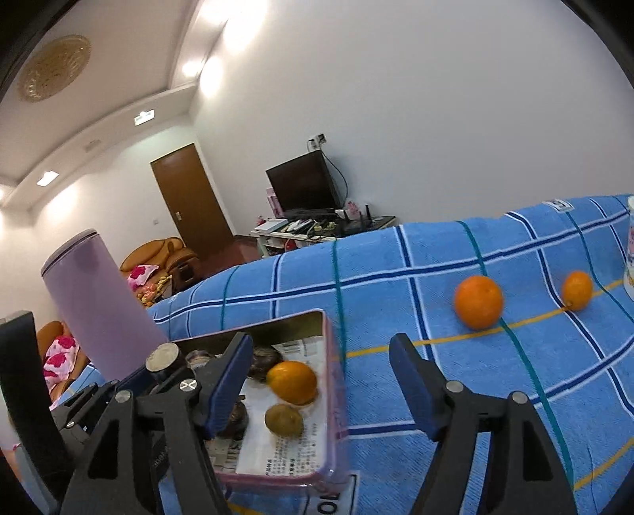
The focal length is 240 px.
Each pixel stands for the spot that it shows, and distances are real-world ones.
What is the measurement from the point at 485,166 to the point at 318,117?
115.9 cm

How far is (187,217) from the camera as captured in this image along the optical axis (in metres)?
3.764

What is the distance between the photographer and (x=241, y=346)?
10.3 centimetres

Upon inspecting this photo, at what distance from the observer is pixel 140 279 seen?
2578 millimetres

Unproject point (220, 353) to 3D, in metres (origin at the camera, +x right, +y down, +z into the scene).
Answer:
(-0.115, 0.092, 0.253)

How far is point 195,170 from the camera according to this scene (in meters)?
3.685

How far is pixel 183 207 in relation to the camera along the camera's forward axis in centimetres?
369.4

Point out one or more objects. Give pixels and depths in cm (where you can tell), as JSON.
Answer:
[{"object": "round orange fruit", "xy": [292, 381], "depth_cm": 17.5}, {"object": "small brownish-green fruit", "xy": [283, 418], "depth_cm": 15.2}, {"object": "larger orange fruit", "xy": [478, 302], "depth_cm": 17.3}, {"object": "smaller orange fruit", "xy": [577, 290]}]

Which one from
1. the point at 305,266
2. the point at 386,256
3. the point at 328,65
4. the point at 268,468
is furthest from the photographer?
the point at 328,65

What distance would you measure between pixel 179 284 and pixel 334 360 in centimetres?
317.2

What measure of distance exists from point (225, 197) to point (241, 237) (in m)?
0.780

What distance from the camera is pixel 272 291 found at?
292 mm

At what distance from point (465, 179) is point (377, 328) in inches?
45.03

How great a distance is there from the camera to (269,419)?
152mm

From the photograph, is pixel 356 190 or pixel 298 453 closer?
pixel 298 453

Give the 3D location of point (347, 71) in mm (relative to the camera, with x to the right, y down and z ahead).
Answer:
(163, -1210, 1079)

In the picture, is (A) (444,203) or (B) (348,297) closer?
(B) (348,297)

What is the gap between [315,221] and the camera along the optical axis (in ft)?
5.942
